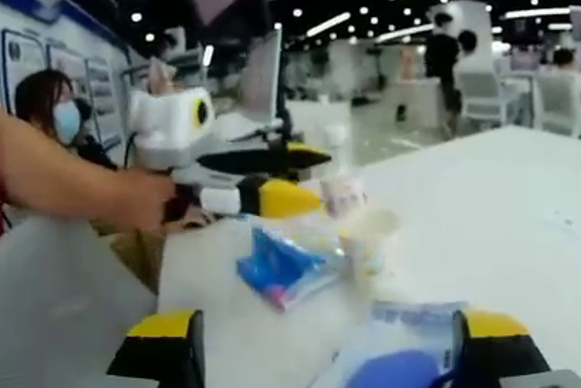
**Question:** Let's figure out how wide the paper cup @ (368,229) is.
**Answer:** approx. 5.2 centimetres

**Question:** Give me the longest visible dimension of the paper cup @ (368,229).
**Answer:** approx. 8.5 centimetres

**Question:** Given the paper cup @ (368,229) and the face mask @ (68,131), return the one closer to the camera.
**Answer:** the paper cup

